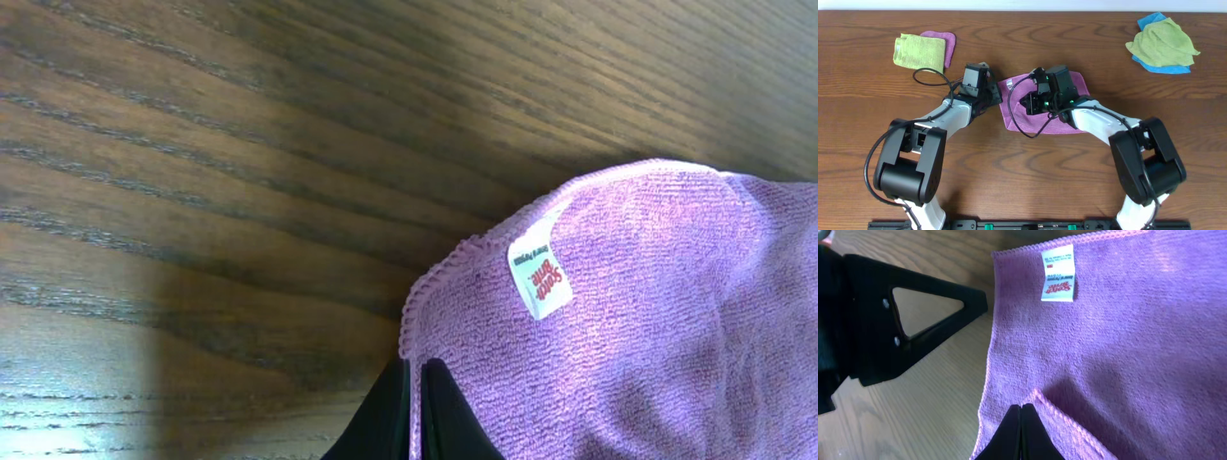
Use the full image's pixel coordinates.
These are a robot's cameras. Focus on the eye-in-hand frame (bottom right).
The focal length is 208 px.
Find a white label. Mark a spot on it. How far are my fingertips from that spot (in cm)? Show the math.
Where the fingertips would meet: pixel (1020, 420), depth ≈ 9.5 cm
White label: pixel (1058, 271), depth ≈ 13.8 cm
Forward = object depth - fingertip depth = 13.8 - 9.5 = 4.3 cm
Right of the fingertips ≈ 2.5 cm
Down from the fingertips ≈ -8.3 cm
Distance = √(forward² + right² + down²) = √(4.3² + 2.5² + (-8.3)²) = 9.7 cm
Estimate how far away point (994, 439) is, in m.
0.06
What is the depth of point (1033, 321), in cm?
14.7
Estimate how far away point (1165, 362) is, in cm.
10.0
